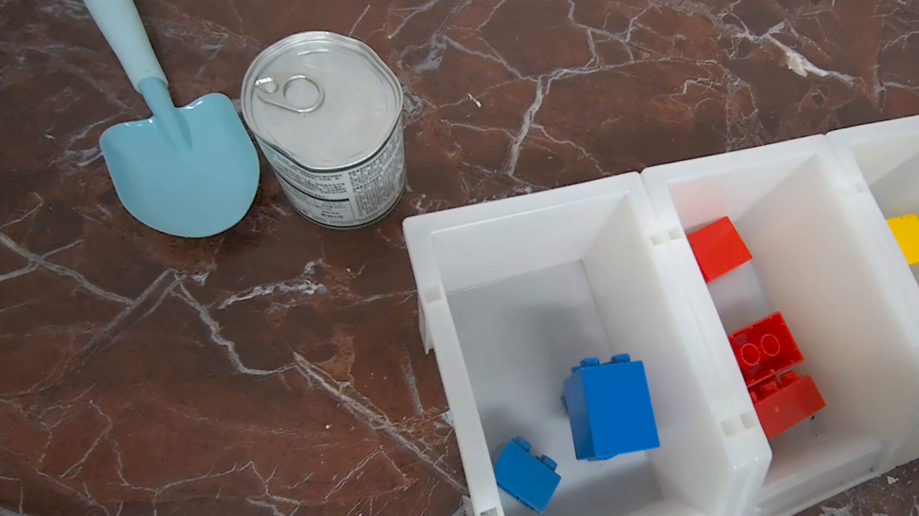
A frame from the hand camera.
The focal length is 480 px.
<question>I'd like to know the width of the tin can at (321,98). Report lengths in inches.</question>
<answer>I'd say 3 inches.</answer>
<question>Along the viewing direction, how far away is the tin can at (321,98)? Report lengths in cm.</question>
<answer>Roughly 24 centimetres.</answer>
